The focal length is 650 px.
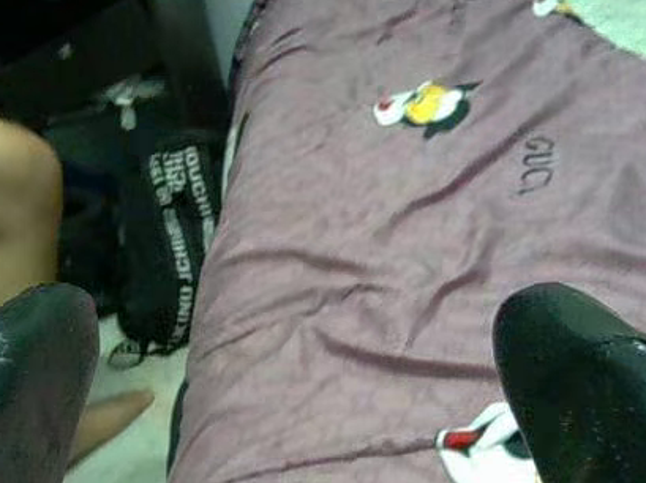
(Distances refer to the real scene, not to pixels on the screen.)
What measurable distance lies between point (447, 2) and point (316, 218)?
1.983ft

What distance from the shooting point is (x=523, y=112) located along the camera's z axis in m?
0.623

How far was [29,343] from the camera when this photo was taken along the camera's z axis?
7.1 centimetres

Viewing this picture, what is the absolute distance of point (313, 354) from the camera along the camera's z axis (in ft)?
1.257

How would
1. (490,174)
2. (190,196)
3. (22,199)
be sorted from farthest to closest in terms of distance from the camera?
(190,196) → (22,199) → (490,174)

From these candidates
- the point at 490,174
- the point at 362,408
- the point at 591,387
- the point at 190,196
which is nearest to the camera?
the point at 591,387

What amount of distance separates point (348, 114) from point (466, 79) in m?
0.135

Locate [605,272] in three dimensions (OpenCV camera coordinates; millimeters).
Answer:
(163, 18, 390)

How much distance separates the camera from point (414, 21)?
964 mm

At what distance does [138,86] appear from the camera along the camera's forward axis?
1.042 m

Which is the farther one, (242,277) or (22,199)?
(22,199)

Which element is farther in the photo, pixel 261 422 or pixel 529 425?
pixel 261 422

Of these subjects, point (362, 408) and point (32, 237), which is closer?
point (362, 408)

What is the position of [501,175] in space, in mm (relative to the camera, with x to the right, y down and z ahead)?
(141, -52, 535)

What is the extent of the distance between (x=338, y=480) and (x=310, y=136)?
461 millimetres

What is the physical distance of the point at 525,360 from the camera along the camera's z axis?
0.304 ft

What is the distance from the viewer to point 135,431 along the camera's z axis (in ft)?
3.008

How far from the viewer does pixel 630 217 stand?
43.5cm

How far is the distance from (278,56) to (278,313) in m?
0.611

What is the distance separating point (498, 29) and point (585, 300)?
2.789 feet

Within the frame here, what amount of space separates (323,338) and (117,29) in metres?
0.779

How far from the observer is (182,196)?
1064 mm

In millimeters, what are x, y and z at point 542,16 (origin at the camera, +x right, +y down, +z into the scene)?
(284, -293, 889)
